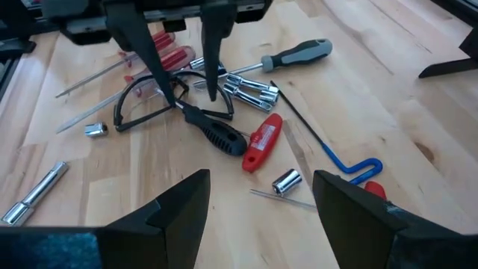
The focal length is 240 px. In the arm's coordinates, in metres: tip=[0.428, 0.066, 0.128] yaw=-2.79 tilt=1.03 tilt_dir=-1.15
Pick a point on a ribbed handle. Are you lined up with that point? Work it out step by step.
Ribbed handle: at (221, 140)
Where the gripper would land if it went straight down: (270, 247)
Error right in the image ≈ -0.044 m
Error up in the image ≈ 0.104 m
Image right, in the arm's axes = (cos(yaw), sin(yaw)) = (cos(-2.79), sin(-2.79)) = (-0.939, -0.344)
Image up, in the arm's axes = (-sin(yaw), cos(yaw)) = (0.344, -0.939)
Move = error right * image right + error up * image up = -0.044 * (-0.939, -0.344) + 0.104 * (0.344, -0.939) = (0.077, -0.083) m
Goal = tip + move = (0.428, 0.066) + (0.077, -0.083) = (0.505, -0.017) m
Length of the move = sqrt(0.077^2 + (-0.083)^2) = 0.113 m
Lined up (within 0.02 m)? 0.113 >= 0.02, so no
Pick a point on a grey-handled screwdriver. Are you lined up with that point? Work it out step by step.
Grey-handled screwdriver: at (299, 55)
Where the gripper would land if it went straight down: (270, 247)
Error right in the image ≈ 0.060 m
Error up in the image ≈ 0.241 m
Image right, in the arm's axes = (cos(yaw), sin(yaw)) = (cos(-2.79), sin(-2.79)) = (-0.939, -0.344)
Image up, in the arm's axes = (-sin(yaw), cos(yaw)) = (0.344, -0.939)
Move = error right * image right + error up * image up = 0.060 * (-0.939, -0.344) + 0.241 * (0.344, -0.939) = (0.027, -0.247) m
Goal = tip + move = (0.428, 0.066) + (0.027, -0.247) = (0.455, -0.181) m
Length of the move = sqrt(0.027^2 + (-0.247)^2) = 0.248 m
Lined up (within 0.02 m)? 0.248 >= 0.02, so no
